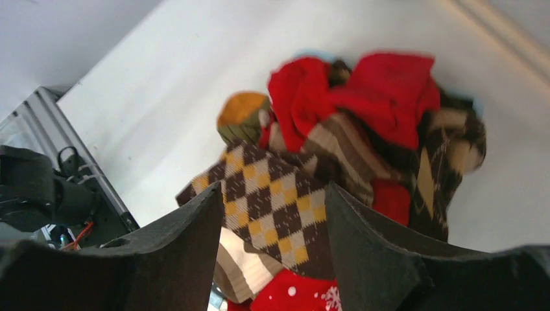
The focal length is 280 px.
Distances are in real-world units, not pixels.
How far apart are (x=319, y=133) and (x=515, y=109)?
0.271 meters

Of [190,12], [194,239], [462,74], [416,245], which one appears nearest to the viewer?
[416,245]

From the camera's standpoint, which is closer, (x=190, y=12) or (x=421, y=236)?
(x=421, y=236)

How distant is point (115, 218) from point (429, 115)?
430mm

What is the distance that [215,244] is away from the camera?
4.91 inches

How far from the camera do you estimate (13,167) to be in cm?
31.7

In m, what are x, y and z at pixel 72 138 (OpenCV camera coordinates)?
(-0.370, -0.031, 0.499)

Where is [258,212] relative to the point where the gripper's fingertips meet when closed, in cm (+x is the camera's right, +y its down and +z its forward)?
(-1.4, 3.1, 8.6)

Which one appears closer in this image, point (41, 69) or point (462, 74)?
point (462, 74)

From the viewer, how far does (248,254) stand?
0.809ft

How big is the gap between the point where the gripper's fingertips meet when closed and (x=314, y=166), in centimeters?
9.0

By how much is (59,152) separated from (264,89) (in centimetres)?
38.5

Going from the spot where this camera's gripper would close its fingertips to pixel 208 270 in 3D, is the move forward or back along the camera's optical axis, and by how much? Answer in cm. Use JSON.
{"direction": "back", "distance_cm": 3.7}

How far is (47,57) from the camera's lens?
1.781ft

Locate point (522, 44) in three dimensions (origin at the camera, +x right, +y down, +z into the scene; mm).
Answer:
(313, -142, 353)

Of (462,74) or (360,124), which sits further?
(462,74)

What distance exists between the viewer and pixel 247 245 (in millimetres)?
245

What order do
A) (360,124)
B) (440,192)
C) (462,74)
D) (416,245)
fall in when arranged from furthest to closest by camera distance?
(462,74) > (360,124) > (440,192) > (416,245)

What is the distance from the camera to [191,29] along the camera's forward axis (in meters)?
0.518

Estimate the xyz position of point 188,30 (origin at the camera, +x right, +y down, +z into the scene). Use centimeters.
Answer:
(-16.6, -23.3, 51.8)

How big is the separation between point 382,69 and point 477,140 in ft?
0.323

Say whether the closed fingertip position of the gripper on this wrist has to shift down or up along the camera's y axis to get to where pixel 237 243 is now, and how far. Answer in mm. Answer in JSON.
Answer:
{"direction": "down", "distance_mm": 62}

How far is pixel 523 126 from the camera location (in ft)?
1.068

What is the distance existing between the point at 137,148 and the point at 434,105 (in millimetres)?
431

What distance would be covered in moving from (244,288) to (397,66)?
245 millimetres

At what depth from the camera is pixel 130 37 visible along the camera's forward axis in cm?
55.4

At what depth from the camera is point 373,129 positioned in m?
0.223
